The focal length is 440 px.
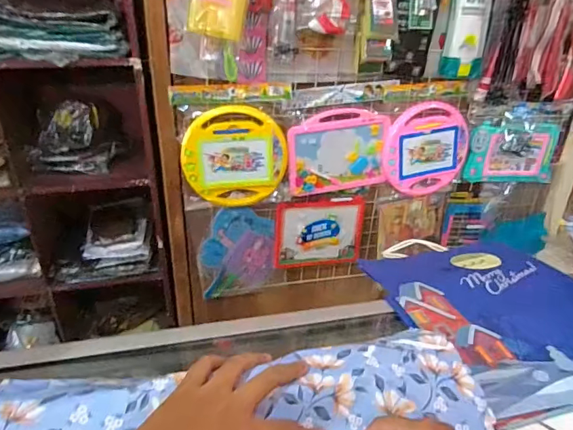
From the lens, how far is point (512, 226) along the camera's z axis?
155.2 cm

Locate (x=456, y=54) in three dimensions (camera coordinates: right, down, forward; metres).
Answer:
(0.460, -0.435, 1.189)

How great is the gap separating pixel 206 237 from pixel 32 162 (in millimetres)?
514

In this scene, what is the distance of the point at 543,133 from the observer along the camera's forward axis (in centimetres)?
136.2

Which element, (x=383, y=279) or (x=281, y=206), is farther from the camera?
(x=281, y=206)

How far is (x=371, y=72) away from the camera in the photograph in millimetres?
1190

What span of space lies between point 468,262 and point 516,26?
31.62 inches

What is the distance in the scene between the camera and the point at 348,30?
107.6cm

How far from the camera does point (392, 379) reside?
37.6cm

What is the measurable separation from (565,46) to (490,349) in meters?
1.065

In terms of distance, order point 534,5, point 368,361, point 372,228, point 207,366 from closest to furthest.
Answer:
1. point 207,366
2. point 368,361
3. point 534,5
4. point 372,228

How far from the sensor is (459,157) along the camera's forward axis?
137.1 centimetres

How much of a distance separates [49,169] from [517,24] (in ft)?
4.248

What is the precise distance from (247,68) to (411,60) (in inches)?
17.44

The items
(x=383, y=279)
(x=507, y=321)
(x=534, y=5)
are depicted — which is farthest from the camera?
(x=534, y=5)

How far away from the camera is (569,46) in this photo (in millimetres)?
1186

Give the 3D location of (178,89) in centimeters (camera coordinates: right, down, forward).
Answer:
(-27.5, -32.0, 112.5)

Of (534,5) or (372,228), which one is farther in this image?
(372,228)

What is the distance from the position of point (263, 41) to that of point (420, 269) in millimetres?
717

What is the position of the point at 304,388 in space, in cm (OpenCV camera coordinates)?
(1.4, 13.9, 35.3)

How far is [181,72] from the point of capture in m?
1.106

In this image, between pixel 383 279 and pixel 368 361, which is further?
pixel 383 279

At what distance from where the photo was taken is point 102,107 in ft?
4.126
